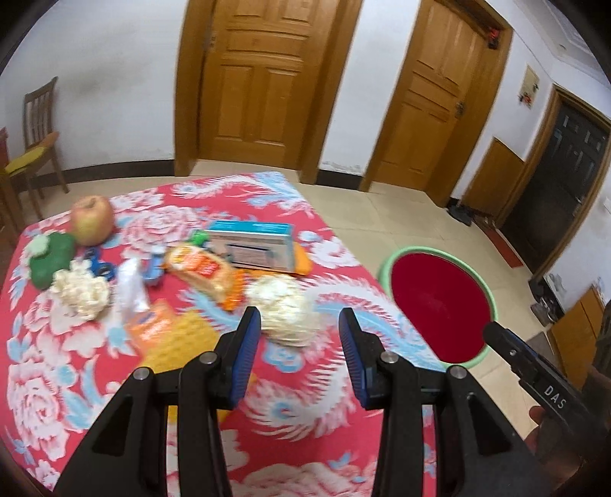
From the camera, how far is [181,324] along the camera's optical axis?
0.442 ft

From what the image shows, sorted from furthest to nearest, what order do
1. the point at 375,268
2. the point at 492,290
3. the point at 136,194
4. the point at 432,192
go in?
the point at 432,192 → the point at 492,290 → the point at 375,268 → the point at 136,194

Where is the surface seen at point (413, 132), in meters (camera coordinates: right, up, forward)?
(0.922, 0.996, 1.608)

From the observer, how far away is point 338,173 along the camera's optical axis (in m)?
1.58

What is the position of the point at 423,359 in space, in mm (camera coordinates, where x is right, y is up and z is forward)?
(133, -117, 214)

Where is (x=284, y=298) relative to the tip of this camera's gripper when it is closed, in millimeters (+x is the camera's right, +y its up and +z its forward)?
(-15, -3, 63)

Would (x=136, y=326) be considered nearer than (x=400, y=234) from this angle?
Yes

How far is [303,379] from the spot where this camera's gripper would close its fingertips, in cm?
9.5

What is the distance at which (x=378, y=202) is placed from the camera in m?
1.66

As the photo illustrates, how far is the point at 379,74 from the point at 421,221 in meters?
1.10

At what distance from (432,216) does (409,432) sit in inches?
79.74

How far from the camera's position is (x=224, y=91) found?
126.2 centimetres

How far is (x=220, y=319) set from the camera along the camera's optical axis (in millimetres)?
211

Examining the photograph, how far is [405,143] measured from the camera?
1681mm

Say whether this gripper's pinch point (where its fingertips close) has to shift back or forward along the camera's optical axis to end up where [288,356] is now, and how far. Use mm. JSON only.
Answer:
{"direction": "forward", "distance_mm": 69}

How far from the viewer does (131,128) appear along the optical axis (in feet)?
3.47

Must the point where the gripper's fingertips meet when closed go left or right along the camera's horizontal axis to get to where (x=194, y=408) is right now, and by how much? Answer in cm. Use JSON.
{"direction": "left", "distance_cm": 3.1}

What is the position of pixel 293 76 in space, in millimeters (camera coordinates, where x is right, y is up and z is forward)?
(-60, 1165, 1235)

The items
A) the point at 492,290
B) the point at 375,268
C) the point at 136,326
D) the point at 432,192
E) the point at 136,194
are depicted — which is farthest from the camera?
the point at 432,192

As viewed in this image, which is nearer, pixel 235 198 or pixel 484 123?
pixel 235 198

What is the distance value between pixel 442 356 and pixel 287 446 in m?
0.43

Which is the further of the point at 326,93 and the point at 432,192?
the point at 432,192

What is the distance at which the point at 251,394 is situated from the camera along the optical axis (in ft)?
0.55

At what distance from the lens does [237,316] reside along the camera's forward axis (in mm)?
219

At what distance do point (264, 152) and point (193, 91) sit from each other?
0.70 meters

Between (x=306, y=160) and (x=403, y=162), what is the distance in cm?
93.2

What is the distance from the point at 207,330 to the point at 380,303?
0.20 meters
